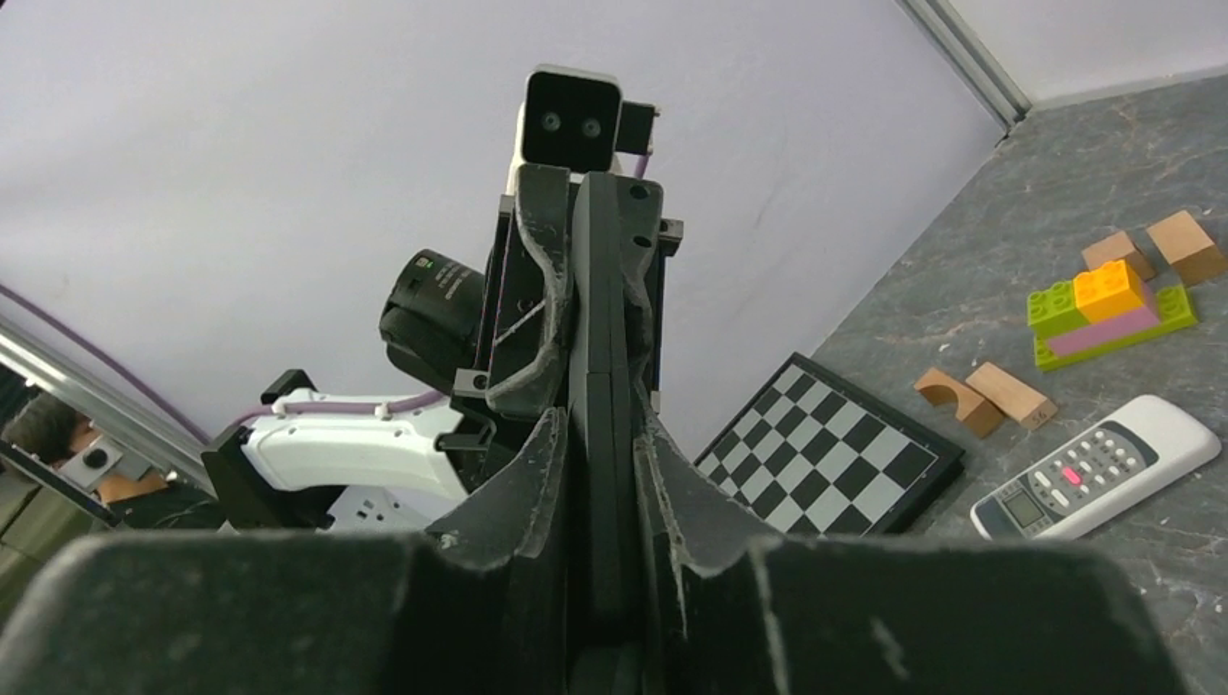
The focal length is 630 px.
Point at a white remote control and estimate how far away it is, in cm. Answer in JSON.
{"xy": [1149, 442], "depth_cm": 36.3}
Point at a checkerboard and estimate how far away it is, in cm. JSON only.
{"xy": [820, 456], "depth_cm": 58.9}
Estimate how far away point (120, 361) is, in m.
0.754
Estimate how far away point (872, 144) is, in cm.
79.9
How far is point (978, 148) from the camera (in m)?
0.816
